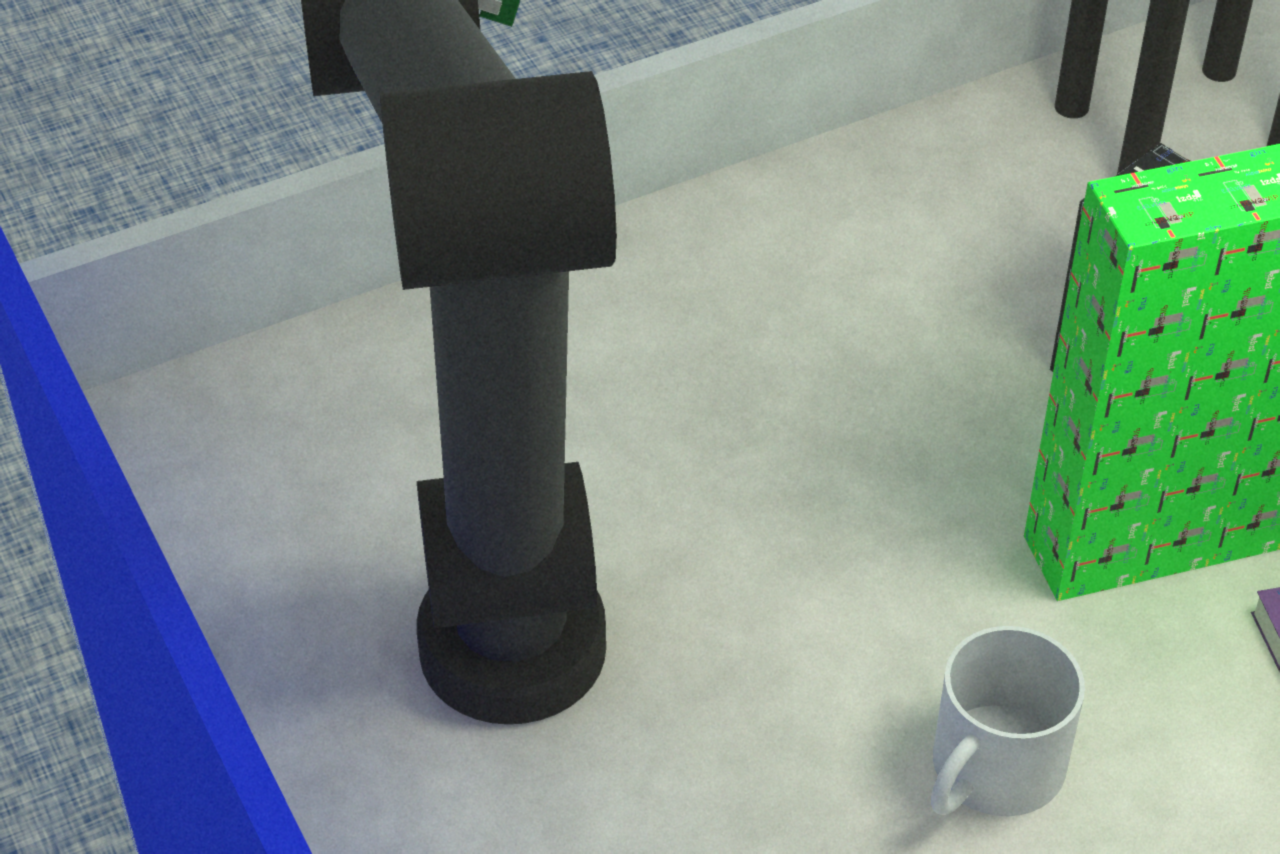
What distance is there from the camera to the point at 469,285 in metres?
1.117

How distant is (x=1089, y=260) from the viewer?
136.8 cm

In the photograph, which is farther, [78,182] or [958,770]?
[78,182]

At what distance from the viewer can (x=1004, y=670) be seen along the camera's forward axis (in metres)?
1.452

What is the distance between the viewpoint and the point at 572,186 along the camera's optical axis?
1.058 m

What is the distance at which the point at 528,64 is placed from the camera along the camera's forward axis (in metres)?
2.921

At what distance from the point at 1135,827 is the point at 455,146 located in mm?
637

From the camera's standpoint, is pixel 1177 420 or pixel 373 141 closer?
pixel 1177 420

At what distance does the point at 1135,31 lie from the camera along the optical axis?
6.344 ft

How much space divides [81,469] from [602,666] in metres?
0.346

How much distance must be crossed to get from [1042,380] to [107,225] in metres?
1.391

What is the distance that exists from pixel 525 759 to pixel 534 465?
0.252 m

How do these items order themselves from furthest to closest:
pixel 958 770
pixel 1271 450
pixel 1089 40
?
pixel 1089 40
pixel 1271 450
pixel 958 770

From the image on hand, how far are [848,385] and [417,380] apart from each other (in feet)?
0.983

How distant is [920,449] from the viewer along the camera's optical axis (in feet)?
5.339

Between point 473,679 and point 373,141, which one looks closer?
point 473,679

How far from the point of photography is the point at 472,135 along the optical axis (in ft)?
3.463

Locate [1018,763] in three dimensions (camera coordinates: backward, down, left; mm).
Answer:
(-1388, 194, -219)

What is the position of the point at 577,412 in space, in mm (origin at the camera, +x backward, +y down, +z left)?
(-1651, -10, 43)

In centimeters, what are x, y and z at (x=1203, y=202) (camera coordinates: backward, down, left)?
(-133.4, -12.5, -31.3)

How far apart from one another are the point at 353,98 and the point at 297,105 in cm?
6.7

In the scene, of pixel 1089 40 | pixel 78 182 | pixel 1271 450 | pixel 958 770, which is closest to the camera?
pixel 958 770

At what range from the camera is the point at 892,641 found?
151.7cm
